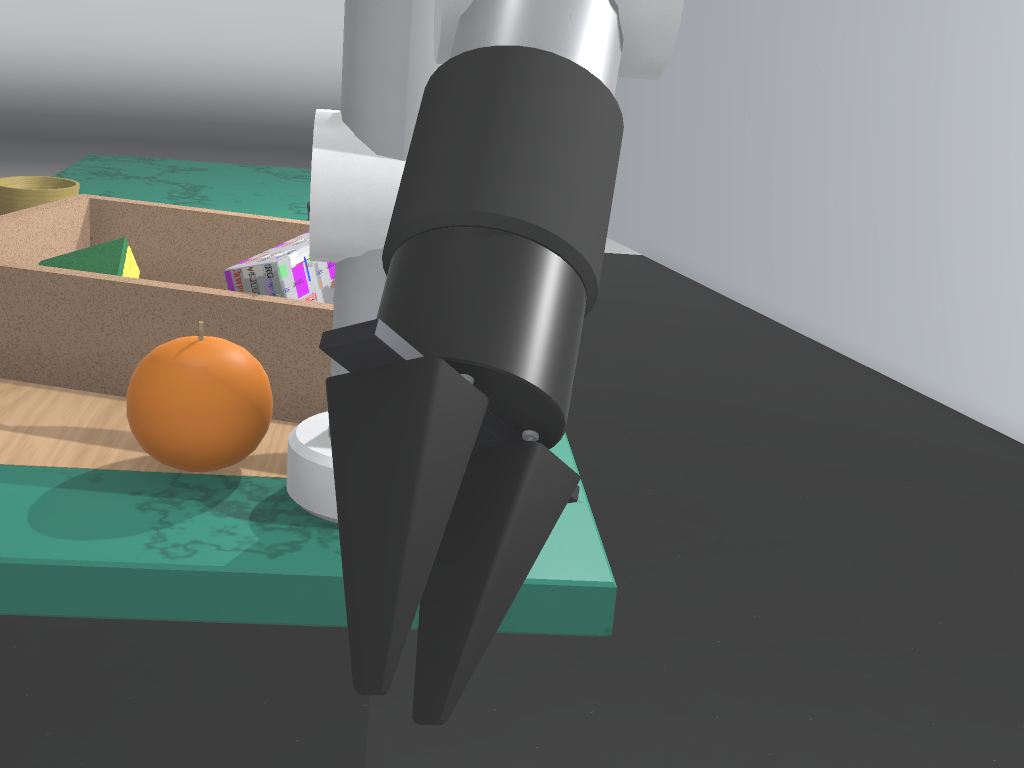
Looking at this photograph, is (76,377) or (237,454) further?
(76,377)

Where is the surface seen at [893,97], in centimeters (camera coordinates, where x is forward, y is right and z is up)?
(386.8, 111.3, 83.6)

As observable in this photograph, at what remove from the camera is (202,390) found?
2.279 ft

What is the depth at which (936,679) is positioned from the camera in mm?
2175

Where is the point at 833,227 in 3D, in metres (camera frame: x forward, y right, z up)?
(4.168, 1.011, 0.492)

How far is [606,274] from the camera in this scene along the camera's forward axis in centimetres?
500.4

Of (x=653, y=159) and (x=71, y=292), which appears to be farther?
(x=653, y=159)

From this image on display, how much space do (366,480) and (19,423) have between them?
497mm

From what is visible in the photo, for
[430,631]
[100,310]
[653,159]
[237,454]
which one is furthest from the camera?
[653,159]

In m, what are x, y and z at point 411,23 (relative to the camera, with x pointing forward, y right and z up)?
(0.610, -0.046, 0.166)

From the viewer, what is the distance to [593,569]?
25.69 inches

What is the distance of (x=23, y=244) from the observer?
0.998 metres

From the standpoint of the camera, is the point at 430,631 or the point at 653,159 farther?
the point at 653,159

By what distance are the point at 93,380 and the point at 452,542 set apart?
528 millimetres

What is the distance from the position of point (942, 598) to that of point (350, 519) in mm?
2314

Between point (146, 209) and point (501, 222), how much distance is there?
0.754 m

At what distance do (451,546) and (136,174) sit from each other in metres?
1.400

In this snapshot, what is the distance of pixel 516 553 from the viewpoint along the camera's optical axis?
37.8cm

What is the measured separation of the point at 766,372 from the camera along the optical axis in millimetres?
3873

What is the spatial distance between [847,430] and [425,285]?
3157 millimetres

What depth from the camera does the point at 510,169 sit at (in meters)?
0.393

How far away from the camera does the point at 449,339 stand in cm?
36.8

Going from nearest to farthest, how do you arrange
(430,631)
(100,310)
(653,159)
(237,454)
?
(430,631) < (237,454) < (100,310) < (653,159)
